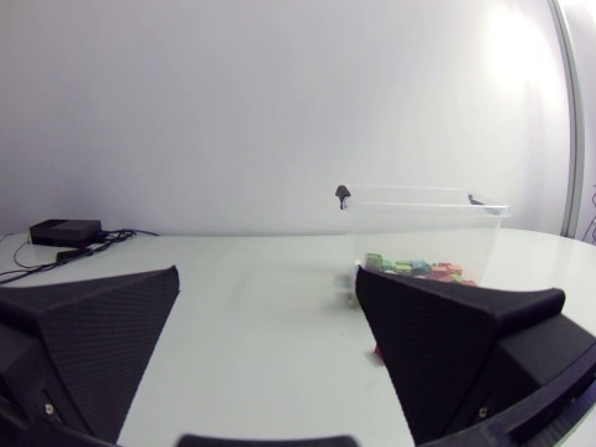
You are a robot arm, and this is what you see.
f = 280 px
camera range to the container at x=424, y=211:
363mm
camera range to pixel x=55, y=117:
622mm
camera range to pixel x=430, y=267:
403mm
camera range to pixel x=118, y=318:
65mm
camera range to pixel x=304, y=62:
689mm
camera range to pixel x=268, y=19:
638mm
